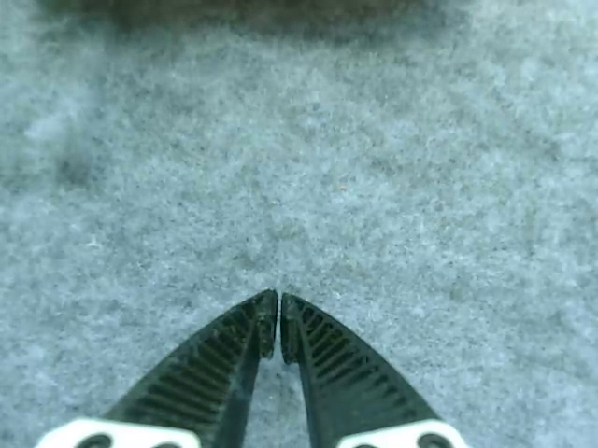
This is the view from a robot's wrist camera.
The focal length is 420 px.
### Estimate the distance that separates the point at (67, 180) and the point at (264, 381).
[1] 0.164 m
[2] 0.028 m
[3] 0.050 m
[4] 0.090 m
[4]

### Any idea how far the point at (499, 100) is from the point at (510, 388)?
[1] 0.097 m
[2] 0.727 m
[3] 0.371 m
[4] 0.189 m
[1]

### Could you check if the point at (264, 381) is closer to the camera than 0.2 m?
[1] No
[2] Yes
[2]

